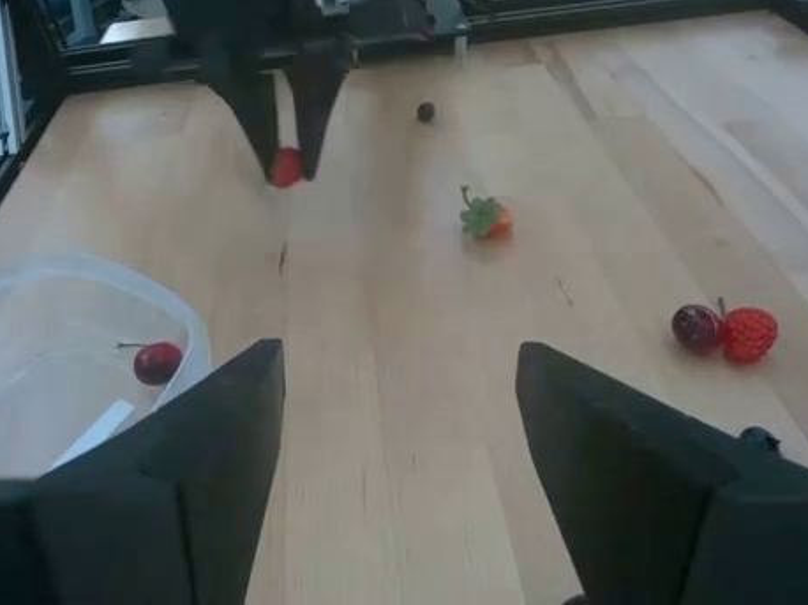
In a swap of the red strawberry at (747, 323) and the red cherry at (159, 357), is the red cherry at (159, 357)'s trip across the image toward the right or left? Right.
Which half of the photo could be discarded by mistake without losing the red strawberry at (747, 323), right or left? Left.
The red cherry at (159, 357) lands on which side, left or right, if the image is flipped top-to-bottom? Left.
